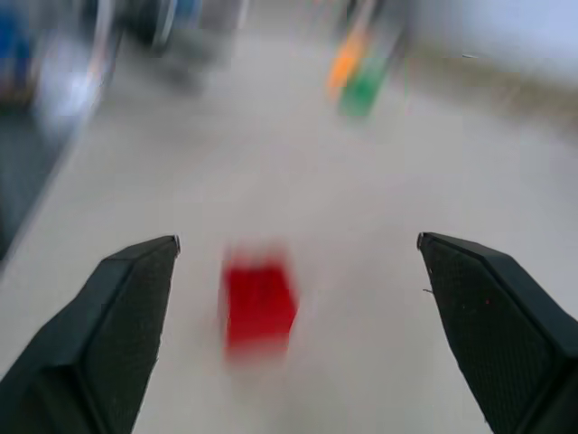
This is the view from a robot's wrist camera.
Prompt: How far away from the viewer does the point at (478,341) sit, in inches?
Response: I'd estimate 2.9 inches.

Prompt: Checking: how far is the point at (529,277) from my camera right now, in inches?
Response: Maybe 2.8 inches.

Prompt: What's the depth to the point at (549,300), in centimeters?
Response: The point at (549,300) sits about 6.5 centimeters away.

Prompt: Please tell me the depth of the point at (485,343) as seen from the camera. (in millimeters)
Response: Estimated at 72 millimeters.

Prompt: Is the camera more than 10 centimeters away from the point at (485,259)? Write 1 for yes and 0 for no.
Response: 0

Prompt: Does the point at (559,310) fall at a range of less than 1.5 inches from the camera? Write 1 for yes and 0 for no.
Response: 0

